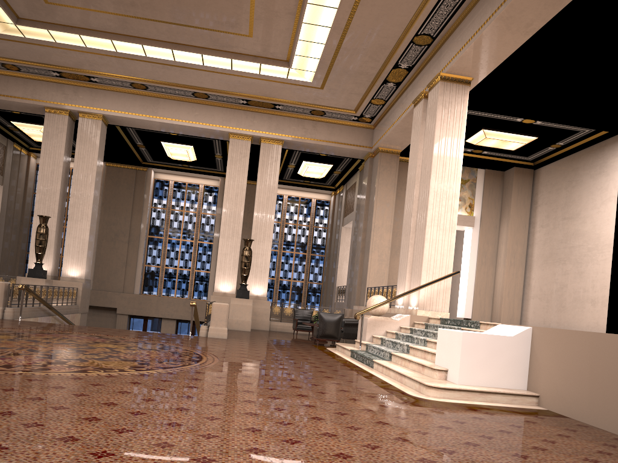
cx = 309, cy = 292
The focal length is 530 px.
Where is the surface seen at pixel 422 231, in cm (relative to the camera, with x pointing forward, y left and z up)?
(1187, -254, 136)

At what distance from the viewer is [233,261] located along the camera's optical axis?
17501mm

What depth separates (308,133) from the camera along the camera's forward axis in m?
17.7

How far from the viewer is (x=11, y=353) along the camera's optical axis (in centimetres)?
660

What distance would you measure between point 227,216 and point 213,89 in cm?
392

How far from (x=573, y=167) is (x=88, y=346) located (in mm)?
14659

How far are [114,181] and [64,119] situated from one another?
22.0ft

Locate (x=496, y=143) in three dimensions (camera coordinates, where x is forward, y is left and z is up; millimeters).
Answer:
(15859, -5589, 4440)

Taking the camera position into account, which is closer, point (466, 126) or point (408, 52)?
point (408, 52)

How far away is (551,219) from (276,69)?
32.0ft

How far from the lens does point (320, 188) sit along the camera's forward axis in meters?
24.5

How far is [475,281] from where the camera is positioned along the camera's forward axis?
18.6 meters

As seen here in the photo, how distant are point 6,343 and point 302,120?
1270cm

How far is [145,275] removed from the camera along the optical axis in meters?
24.2

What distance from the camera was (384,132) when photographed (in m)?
16.5

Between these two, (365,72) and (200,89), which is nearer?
(365,72)

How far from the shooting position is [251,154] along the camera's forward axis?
19.8 m

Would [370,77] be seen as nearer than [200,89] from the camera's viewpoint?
Yes

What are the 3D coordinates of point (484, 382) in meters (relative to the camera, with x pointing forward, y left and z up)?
(6.70, -2.21, -1.14)

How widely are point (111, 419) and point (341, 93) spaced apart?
14005 millimetres

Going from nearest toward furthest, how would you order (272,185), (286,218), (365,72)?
(365,72)
(272,185)
(286,218)

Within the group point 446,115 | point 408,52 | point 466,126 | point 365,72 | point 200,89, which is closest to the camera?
point 446,115

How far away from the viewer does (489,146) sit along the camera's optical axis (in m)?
16.1
